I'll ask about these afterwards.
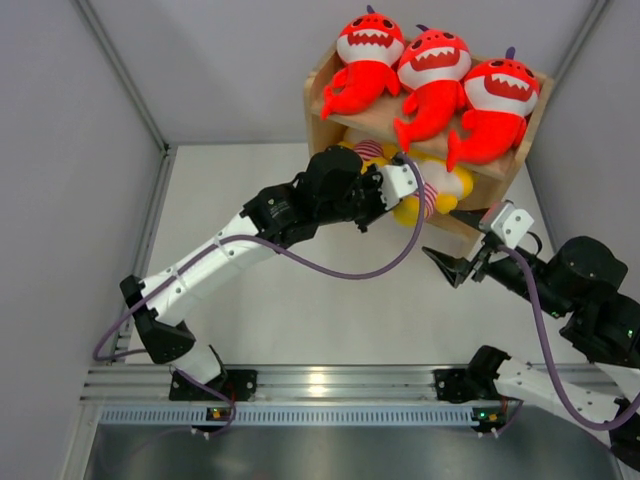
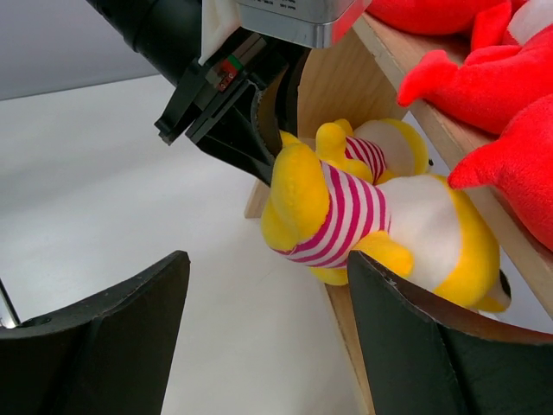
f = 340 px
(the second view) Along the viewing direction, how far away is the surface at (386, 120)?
47.5cm
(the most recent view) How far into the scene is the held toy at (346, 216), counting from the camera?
20.1cm
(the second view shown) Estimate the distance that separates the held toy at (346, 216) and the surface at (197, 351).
38.9cm
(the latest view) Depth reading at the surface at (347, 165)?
40.6cm
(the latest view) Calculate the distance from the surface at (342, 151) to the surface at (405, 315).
35.2cm
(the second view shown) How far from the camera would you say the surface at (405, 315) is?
8.3cm
